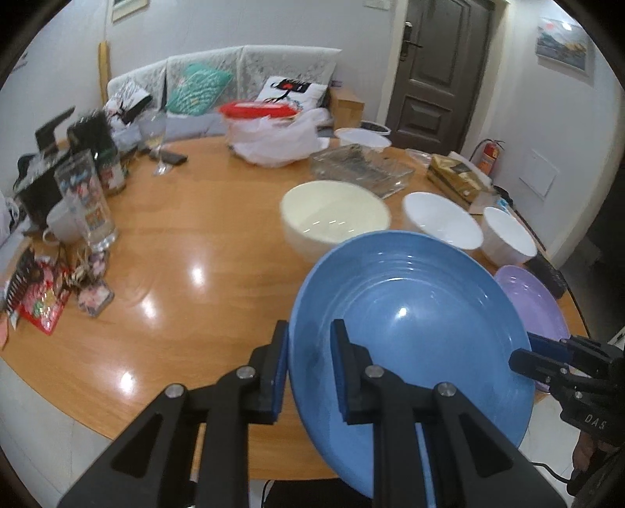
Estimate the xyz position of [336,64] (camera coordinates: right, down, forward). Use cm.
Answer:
(17.6, -141.1, 124.2)

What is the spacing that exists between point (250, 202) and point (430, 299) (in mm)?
293

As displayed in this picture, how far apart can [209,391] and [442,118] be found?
2.45 metres

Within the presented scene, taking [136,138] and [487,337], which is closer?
[487,337]

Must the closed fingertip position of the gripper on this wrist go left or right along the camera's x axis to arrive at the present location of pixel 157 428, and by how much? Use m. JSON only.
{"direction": "left", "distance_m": 0.048}

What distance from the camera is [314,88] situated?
1.19 m

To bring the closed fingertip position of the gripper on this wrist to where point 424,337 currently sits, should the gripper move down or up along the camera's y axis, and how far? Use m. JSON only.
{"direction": "down", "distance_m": 0.020}

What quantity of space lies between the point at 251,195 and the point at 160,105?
169.3 centimetres

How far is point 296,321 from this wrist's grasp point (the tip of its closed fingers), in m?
0.01

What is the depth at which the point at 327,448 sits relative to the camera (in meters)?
0.08

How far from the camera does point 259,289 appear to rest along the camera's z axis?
0.824 feet

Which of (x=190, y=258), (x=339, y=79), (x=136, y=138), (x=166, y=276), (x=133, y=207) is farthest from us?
(x=339, y=79)

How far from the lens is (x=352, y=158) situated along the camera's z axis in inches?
18.68

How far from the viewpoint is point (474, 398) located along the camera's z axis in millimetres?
125

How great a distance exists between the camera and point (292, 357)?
0.349 feet

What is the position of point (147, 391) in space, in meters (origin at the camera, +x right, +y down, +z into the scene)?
(-0.151, 0.117, 0.159)

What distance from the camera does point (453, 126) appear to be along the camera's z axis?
1697 millimetres

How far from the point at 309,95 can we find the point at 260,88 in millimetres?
381

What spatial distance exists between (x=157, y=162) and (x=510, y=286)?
0.76 metres

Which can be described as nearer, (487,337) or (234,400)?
(234,400)

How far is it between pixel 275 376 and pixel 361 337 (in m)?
0.08

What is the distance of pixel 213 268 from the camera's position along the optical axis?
0.26 m

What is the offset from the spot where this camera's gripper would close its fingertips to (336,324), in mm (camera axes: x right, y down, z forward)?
(13, -5, -15)

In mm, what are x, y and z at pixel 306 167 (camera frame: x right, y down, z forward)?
(-11, -198, 459)

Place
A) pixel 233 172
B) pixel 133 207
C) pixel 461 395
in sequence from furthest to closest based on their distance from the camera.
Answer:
pixel 233 172 → pixel 133 207 → pixel 461 395

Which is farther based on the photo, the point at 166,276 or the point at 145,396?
the point at 166,276

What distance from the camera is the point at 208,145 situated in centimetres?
52.6
